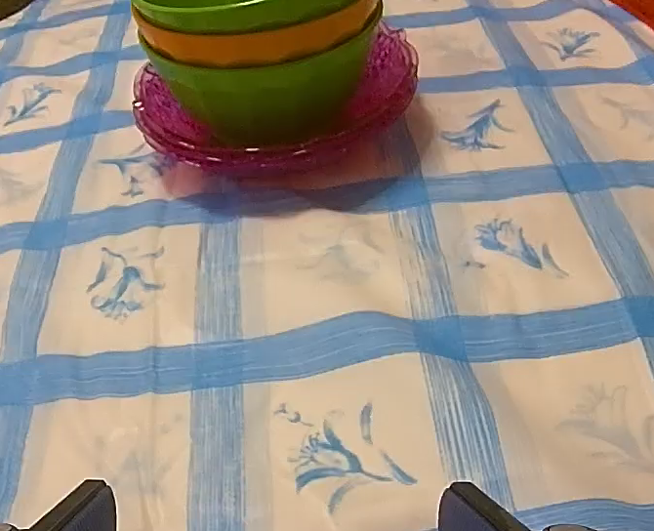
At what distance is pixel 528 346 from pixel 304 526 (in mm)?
137

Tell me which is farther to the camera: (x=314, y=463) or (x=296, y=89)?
(x=296, y=89)

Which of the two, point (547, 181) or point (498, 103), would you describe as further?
point (498, 103)

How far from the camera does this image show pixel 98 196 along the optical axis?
44.9cm

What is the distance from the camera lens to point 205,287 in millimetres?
382

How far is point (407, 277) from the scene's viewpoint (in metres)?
0.38

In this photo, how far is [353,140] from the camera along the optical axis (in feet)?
1.34

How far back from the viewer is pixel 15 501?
11.66 inches

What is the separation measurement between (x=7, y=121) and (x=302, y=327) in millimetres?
339

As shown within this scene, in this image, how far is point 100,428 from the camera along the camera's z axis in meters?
0.32

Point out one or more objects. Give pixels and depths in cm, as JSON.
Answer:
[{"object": "bowls", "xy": [255, 20], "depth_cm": 35.8}]

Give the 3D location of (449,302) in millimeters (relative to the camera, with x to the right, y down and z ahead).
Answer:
(61, 18, 362)

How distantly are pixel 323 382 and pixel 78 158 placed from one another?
26.2 centimetres

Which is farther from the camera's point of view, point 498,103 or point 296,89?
point 498,103

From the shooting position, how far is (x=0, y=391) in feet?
1.13

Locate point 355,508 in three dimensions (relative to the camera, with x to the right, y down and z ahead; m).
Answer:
(0.012, 0.097, 0.284)

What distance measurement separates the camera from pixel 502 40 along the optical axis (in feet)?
1.82

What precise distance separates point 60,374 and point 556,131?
1.111 feet
